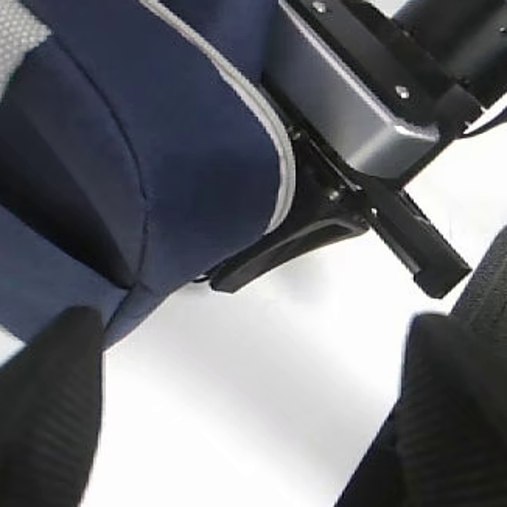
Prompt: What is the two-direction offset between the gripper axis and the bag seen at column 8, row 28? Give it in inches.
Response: left by 2.5in and up by 1.7in

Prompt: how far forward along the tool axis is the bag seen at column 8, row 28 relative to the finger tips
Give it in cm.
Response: 9.3cm

